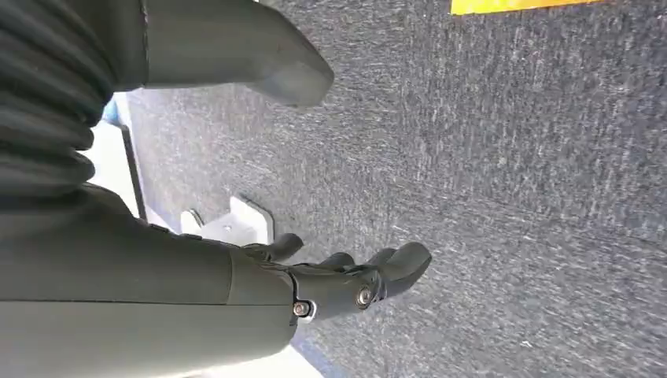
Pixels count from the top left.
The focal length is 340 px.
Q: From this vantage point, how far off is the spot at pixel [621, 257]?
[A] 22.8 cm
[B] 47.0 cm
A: [B] 47.0 cm
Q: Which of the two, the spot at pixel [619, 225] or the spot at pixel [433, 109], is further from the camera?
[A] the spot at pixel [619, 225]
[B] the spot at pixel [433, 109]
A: [B] the spot at pixel [433, 109]
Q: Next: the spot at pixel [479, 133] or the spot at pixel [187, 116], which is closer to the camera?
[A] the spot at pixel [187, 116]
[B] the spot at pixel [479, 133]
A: [B] the spot at pixel [479, 133]
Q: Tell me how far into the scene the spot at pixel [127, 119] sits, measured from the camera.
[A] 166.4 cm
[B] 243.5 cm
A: [B] 243.5 cm
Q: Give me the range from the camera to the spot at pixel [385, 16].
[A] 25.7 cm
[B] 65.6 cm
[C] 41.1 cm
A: [B] 65.6 cm
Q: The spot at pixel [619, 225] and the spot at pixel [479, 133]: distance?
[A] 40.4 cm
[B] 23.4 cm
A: [B] 23.4 cm
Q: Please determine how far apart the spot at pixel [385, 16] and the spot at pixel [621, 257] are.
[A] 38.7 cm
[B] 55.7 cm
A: [B] 55.7 cm
